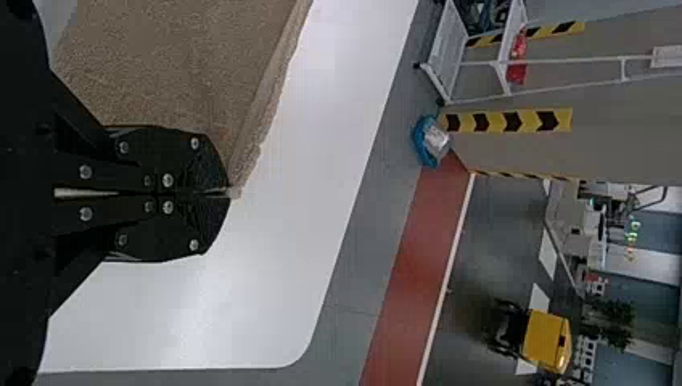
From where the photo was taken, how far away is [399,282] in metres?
2.26

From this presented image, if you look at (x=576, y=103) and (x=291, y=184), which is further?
(x=576, y=103)

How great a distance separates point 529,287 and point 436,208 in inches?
152.51

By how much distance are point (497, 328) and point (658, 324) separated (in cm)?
996.5

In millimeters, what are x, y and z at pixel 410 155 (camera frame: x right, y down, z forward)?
(406, -228, 2196)

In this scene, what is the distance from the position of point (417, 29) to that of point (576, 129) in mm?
1067

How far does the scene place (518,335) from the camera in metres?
3.98

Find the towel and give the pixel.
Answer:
(185, 73)

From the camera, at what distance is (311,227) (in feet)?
1.40

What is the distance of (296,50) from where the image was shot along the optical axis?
0.39 meters

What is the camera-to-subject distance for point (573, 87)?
182.0 cm

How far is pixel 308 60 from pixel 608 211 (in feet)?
35.62

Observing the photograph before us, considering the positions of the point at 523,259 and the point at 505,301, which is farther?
the point at 523,259

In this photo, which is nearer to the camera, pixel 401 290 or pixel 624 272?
pixel 401 290

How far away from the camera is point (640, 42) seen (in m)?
1.80

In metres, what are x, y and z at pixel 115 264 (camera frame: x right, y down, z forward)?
(-0.179, 0.056, 0.267)

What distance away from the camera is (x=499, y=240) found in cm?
390.0

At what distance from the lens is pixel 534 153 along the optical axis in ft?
7.51
